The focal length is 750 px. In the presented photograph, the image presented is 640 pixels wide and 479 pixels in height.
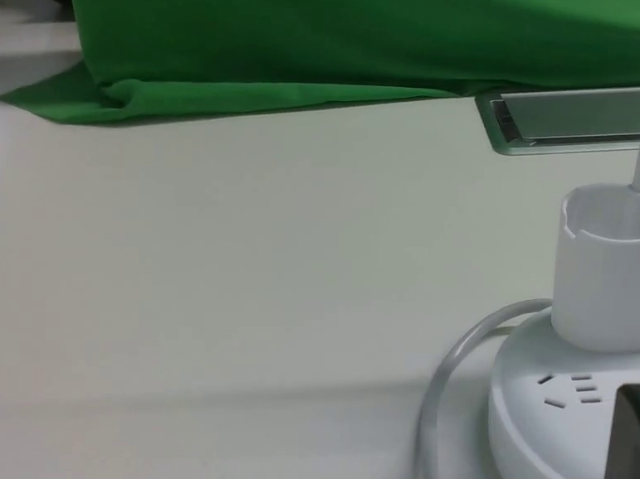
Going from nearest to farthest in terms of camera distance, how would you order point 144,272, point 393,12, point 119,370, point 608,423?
point 608,423 → point 119,370 → point 144,272 → point 393,12

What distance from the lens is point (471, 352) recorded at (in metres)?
0.36

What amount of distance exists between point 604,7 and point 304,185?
28.2 centimetres

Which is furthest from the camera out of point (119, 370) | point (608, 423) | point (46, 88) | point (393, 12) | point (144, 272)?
point (46, 88)

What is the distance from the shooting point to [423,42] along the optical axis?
619 mm

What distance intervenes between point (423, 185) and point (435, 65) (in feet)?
0.55

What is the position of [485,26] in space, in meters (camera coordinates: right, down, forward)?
(0.134, -0.173, 0.602)

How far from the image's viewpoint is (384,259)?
43.3cm

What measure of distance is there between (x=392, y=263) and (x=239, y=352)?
4.16 inches

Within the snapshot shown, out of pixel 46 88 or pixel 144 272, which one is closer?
pixel 144 272

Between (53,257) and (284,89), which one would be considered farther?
(284,89)

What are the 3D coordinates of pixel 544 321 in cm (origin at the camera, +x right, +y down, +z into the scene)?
(9.9, 3.7, 32.5)

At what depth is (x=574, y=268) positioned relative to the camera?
0.29 meters

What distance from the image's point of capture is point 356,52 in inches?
25.00

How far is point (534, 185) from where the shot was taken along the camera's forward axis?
1.619 ft

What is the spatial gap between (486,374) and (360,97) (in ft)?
1.16

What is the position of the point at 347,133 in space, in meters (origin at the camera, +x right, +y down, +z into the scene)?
(0.022, -0.084, 0.590)

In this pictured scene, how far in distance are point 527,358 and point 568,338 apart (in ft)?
0.07

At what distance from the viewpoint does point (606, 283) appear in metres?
0.29

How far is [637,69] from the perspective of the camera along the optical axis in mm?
604

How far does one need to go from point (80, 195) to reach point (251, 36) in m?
0.20

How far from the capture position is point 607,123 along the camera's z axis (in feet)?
1.82
